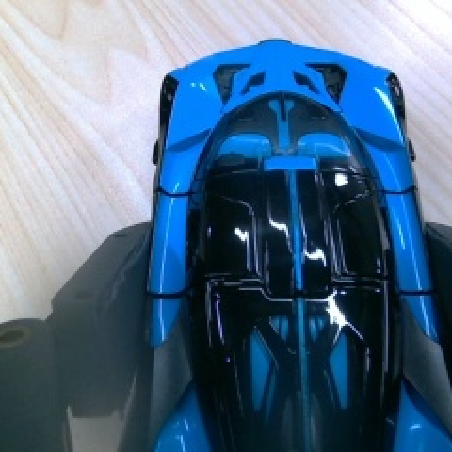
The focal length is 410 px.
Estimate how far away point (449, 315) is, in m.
0.08
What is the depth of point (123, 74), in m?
0.15
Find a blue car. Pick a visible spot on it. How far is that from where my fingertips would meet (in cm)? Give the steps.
Where the fingertips would meet: at (282, 249), depth ≈ 11.2 cm
Blue car: at (290, 275), depth ≈ 6.8 cm
Forward = object depth − fingertip depth = 6.8 − 11.2 = -4.4 cm
Right of the fingertips ≈ -0.2 cm
Down from the fingertips ≈ 0.2 cm
Total distance = √(forward² + right² + down²) = √((-4.4)² + (-0.2)² + 0.2²) = 4.4 cm
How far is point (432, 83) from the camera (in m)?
0.14
